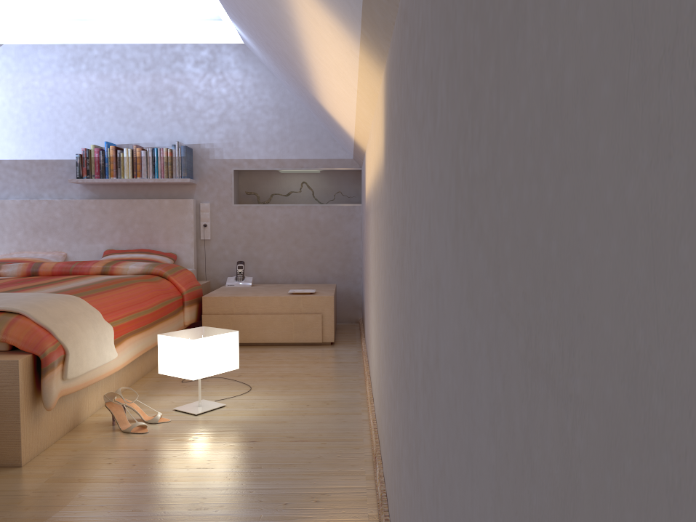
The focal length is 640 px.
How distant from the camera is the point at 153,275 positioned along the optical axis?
402 cm

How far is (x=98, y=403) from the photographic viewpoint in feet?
9.18

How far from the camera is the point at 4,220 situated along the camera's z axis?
16.5ft

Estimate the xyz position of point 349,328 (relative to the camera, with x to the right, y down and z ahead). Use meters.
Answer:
(0.01, 0.51, 4.93)

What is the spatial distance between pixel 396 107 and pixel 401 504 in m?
0.82

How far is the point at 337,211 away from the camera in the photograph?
5118mm

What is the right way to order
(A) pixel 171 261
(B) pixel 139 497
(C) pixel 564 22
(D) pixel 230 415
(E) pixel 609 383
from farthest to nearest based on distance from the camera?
(A) pixel 171 261, (D) pixel 230 415, (B) pixel 139 497, (C) pixel 564 22, (E) pixel 609 383

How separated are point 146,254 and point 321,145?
158 centimetres

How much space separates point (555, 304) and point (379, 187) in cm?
187

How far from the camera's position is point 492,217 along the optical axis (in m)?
0.46

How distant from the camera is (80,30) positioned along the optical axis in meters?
5.04

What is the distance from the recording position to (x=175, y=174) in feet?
16.2

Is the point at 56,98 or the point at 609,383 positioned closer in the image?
the point at 609,383

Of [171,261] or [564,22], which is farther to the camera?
[171,261]

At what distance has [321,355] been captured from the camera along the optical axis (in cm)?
391

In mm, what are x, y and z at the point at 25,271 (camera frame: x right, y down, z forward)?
(-1993, 65, 4012)

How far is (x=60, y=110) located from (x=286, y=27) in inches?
122

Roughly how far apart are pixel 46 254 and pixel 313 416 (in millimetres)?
3239

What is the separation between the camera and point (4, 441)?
2.14 m

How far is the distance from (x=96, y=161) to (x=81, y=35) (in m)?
1.03

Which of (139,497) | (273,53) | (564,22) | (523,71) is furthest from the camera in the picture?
(273,53)

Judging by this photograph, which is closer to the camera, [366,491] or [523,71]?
[523,71]

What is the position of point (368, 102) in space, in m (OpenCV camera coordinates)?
(0.08, -0.61, 2.47)
